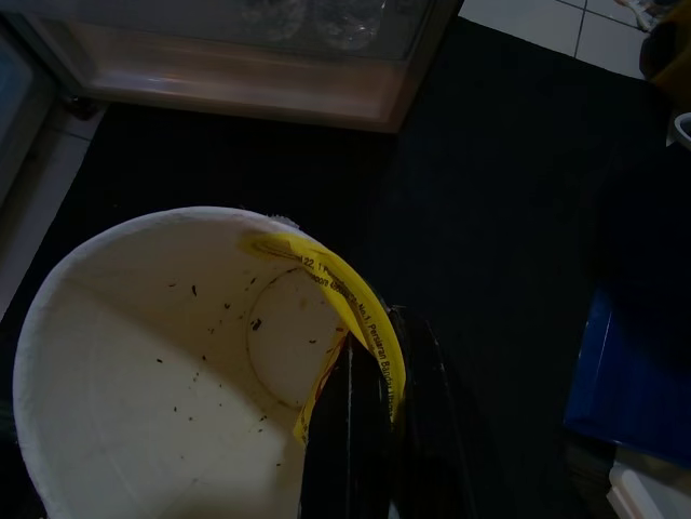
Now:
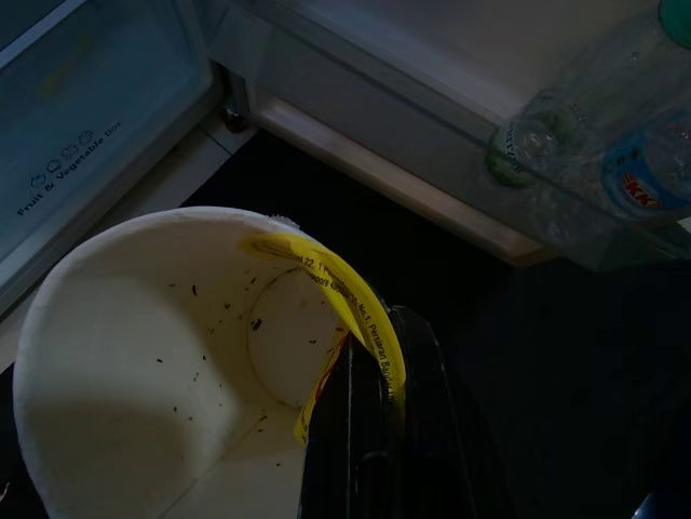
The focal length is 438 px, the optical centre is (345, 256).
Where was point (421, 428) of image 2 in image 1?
on the gripper
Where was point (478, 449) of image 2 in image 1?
on the gripper
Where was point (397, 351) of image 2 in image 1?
on the gripper
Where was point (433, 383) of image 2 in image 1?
on the gripper
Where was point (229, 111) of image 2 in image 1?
[68, 99]
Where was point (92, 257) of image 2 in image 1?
on the gripper
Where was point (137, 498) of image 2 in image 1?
on the gripper
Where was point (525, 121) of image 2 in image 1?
out of view
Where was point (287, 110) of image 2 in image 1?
[116, 72]
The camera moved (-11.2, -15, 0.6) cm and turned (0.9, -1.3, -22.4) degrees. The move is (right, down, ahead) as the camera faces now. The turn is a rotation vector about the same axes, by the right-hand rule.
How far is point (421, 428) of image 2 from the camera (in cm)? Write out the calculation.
Same point in image 1: it moves with the camera, so can't triangulate
Depth by eye ≈ 6.5 cm
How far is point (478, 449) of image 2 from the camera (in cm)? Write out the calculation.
Same point in image 1: it moves with the camera, so can't triangulate
Depth by eye ≈ 6.4 cm
